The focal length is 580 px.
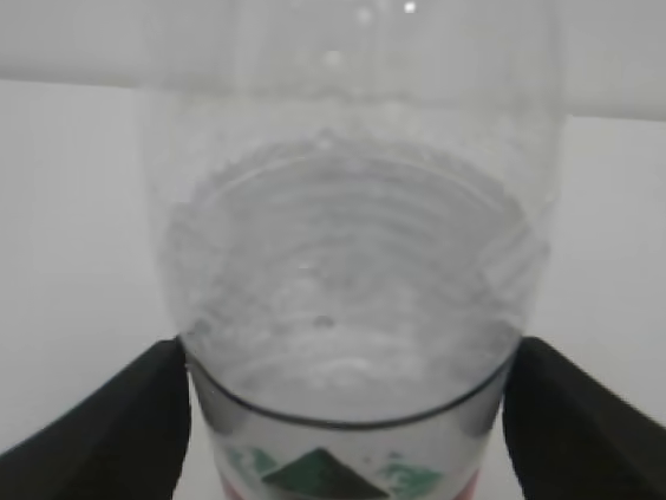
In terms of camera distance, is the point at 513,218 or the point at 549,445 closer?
the point at 549,445

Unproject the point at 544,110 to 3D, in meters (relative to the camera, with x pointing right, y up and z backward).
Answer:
(0.151, 0.100, -0.410)

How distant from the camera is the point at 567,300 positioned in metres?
0.27

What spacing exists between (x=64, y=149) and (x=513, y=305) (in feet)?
0.96

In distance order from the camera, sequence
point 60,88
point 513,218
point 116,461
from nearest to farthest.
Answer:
point 116,461 < point 513,218 < point 60,88

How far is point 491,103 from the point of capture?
1.369 feet

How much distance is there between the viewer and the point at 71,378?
241 millimetres

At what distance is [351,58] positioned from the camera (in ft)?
1.35

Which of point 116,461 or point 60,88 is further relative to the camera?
point 60,88

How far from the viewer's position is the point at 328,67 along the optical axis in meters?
0.42

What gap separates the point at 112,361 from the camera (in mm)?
248

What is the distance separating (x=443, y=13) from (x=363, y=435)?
0.35 metres

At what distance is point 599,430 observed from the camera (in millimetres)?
81

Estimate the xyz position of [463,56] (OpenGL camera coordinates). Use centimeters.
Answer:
(9.1, 13.5, -39.9)

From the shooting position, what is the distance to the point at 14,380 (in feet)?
0.79

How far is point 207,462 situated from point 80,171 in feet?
0.72

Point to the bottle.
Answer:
(346, 272)

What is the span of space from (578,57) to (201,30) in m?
0.26
